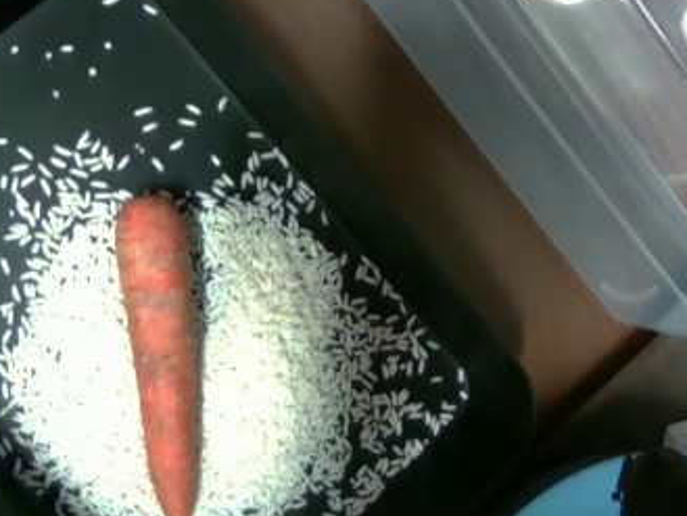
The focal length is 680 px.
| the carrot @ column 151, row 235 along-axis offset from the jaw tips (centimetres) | 15.9 |
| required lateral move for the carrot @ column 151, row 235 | left |
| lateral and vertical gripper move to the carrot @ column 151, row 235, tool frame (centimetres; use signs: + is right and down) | (-5.8, 3.5) |
